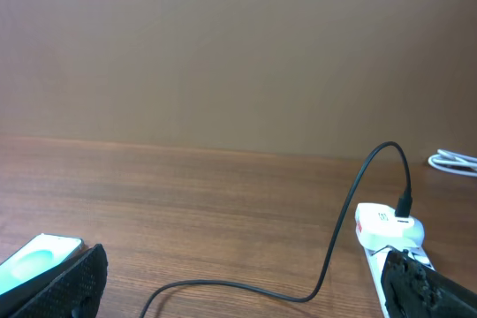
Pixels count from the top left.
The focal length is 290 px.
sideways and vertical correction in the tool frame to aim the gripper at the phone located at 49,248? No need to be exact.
left by 0.24m, down by 0.17m
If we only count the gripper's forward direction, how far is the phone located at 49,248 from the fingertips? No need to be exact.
about 0.20m
